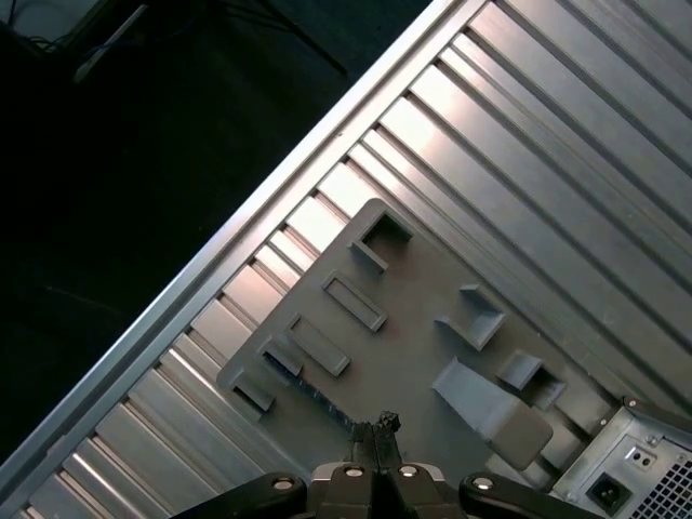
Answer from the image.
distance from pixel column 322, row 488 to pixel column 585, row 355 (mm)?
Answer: Approx. 329 millimetres.
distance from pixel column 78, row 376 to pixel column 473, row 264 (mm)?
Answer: Approx. 1188 millimetres.
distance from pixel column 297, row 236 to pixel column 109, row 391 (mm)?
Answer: Approx. 208 millimetres.
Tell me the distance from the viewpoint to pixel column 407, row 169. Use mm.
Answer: Approx. 371 millimetres.
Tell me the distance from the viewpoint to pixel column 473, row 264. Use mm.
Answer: Approx. 366 millimetres.
